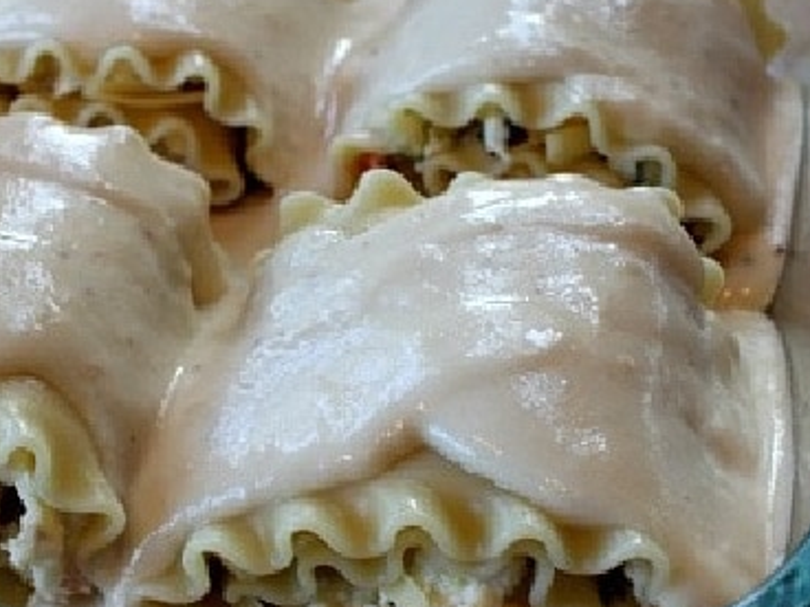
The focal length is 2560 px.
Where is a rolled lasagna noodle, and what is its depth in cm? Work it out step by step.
Location: (467, 429)
Endpoints: (137, 489), (778, 383)
Apparent size = √((778 - 137)² + (489 - 383)²) = 650 px
Physical size ≈ 7.9 cm
Depth = focal length × physical size / apparent size = 2560 × 7.9 / 650 = 31.1 cm
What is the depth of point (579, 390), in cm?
30.2
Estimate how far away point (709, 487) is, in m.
0.307
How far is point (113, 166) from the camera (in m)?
0.353
